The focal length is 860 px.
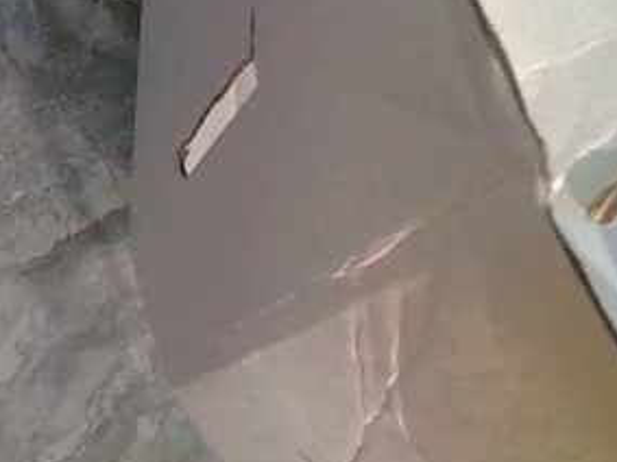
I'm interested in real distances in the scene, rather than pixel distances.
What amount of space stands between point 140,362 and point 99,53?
75mm

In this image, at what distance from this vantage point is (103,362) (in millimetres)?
184

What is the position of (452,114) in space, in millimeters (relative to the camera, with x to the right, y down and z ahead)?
(13, -11, 79)

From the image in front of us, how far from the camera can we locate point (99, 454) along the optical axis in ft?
0.586

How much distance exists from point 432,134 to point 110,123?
134 millimetres

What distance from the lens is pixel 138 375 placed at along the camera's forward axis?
18.7 cm

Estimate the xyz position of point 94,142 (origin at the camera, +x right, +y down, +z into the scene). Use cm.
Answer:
(-5.0, -2.1, 19.8)

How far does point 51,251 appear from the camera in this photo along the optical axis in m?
0.186

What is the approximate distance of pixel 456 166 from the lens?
8.0cm

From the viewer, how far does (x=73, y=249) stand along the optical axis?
188mm

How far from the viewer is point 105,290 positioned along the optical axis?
189mm

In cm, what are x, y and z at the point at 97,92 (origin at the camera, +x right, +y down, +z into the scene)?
(-5.1, -3.3, 20.2)

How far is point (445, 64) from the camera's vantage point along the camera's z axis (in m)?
0.079

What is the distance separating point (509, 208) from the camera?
77mm
